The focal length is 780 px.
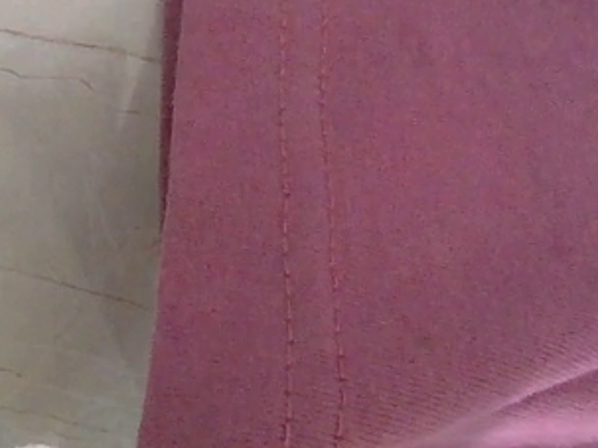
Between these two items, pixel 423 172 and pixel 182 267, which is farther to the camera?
pixel 423 172

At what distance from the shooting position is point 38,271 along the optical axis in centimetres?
11.9

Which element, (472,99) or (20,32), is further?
(472,99)

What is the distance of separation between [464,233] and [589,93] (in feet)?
0.114

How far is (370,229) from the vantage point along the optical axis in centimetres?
13.1

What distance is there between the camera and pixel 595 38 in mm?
147

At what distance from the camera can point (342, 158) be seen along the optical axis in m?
0.131

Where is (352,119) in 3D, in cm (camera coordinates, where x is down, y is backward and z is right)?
(-1.7, -13.1, 0.8)

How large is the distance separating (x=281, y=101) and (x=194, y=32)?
0.018 metres

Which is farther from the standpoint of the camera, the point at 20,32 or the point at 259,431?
the point at 20,32

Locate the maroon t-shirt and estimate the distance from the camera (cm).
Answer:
(488, 119), 14.0 cm

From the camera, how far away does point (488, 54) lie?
140 mm

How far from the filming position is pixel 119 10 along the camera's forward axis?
0.386ft

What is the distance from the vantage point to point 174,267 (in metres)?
0.105

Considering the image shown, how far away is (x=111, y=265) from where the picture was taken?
12.3 centimetres

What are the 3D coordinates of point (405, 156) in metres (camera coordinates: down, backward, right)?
(-0.011, -0.135, 0.017)
